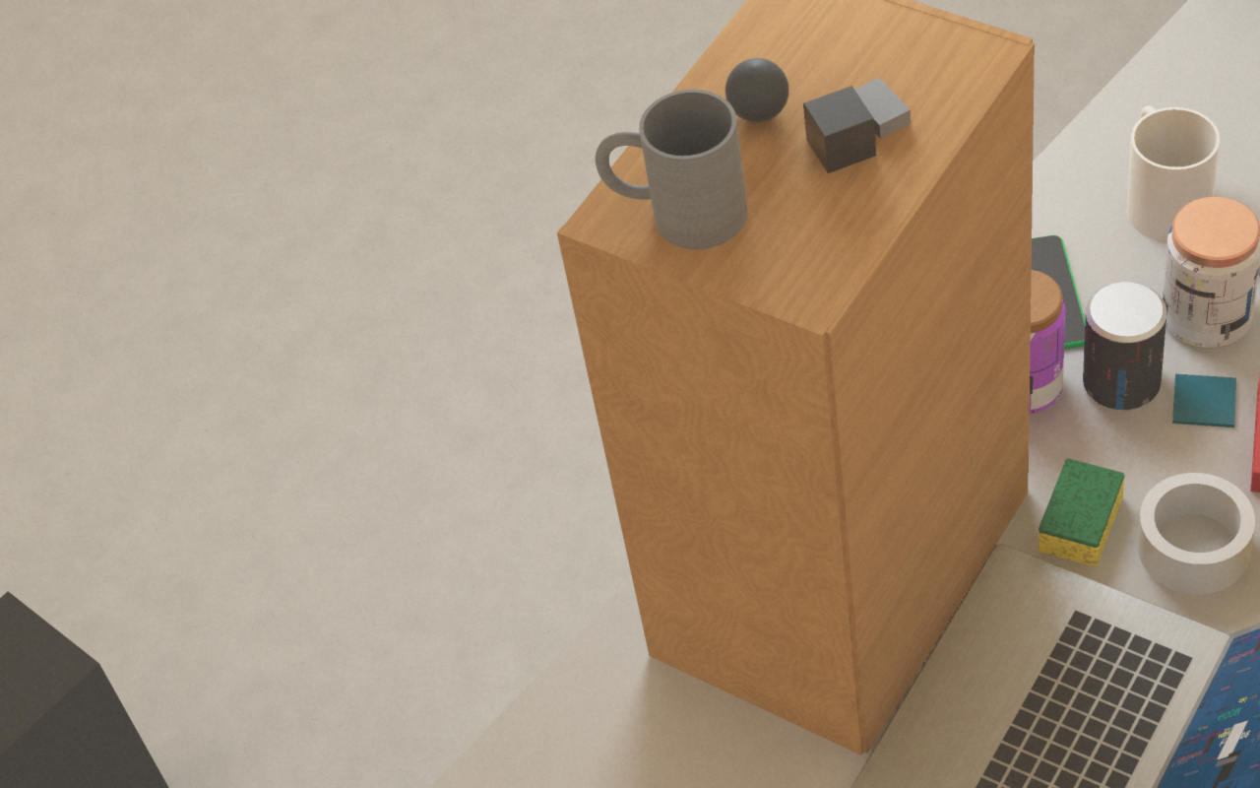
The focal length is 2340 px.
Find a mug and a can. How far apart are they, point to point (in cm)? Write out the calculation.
Mug: pixel (1169, 166), depth: about 228.6 cm
Can: pixel (1124, 345), depth: about 216.0 cm
Offset across the image: about 19.0 cm
Depth offset = 228.6 - 216.0 = 12.6 cm
Distance = sqrt(offset across the image^2 + depth offset^2) = sqrt(19.0^2 + 12.6^2) = 22.8 cm
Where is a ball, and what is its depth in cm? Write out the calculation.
Position in the image: (757, 90)
Edge pixels: (725, 90), (788, 90)
Span in pixels = 788 - 725 = 63 px
Physical span: about 4.6 cm
Distance = focal length * physical span / span in pixels = 2340 * 4.6 / 63 = 170.9 cm
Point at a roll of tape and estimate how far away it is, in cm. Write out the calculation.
Position in the image: (1197, 501)
Edge pixels: (1191, 593), (1200, 473)
Span in pixels = sqrt((1200 - 1191)^2 + (593 - 473)^2) = 120 px
Physical span: about 11.2 cm
Distance = focal length * physical span / span in pixels = 2340 * 11.2 / 120 = 218.4 cm
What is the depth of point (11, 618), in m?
2.781
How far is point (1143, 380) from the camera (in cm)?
220.4
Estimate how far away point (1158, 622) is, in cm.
207.6
